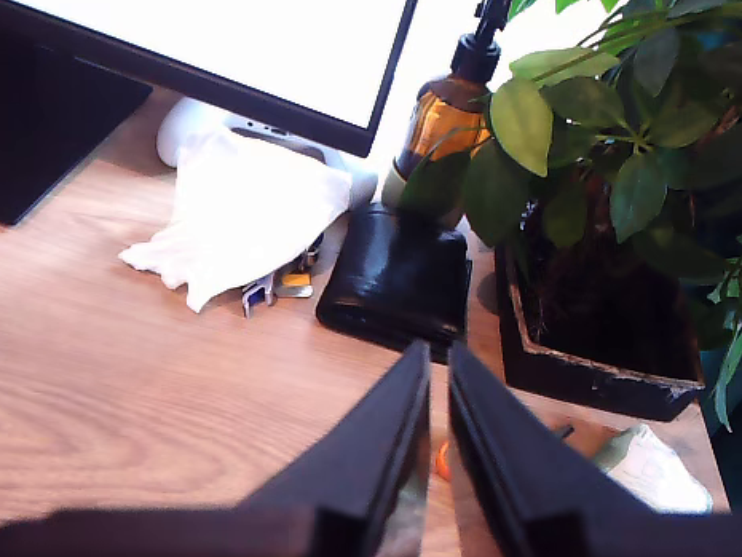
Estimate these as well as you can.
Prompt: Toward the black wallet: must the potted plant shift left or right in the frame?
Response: left

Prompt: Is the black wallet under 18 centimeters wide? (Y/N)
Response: Y

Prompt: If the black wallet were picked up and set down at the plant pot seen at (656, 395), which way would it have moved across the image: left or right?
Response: right

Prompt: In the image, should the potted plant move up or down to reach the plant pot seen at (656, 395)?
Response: down

